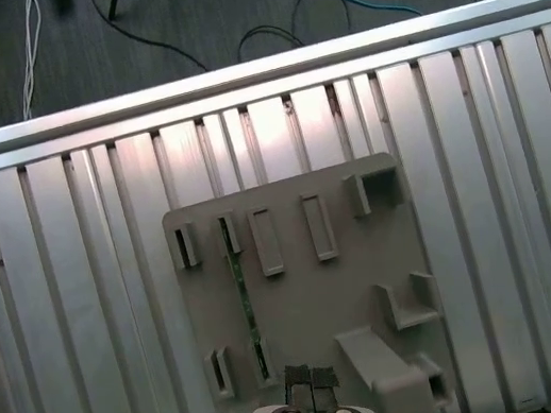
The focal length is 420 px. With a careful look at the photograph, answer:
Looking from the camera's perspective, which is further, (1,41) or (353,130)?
(1,41)

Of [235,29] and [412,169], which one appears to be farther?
[235,29]

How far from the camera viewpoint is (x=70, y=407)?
13.99 inches

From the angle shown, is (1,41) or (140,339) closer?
(140,339)

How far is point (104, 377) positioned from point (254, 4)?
116.8cm

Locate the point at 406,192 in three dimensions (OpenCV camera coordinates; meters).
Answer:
(0.102, -0.011, 0.328)

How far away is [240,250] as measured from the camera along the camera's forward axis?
1.172 ft

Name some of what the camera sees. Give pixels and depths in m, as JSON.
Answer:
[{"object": "grey holder tray", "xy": [311, 303], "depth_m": 0.358}, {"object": "floor", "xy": [231, 0], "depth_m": 1.256}]

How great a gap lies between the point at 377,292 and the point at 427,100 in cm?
17.8

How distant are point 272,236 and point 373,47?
0.630 ft

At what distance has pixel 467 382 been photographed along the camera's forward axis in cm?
36.1

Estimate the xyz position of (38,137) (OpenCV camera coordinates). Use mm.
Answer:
(-206, -60, 371)

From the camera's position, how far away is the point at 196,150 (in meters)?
0.372

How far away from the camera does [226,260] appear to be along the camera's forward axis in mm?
359

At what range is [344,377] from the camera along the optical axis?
1.161 feet

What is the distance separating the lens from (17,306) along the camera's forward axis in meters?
0.361

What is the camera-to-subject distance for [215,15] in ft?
4.110

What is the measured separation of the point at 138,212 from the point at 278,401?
7.98 inches
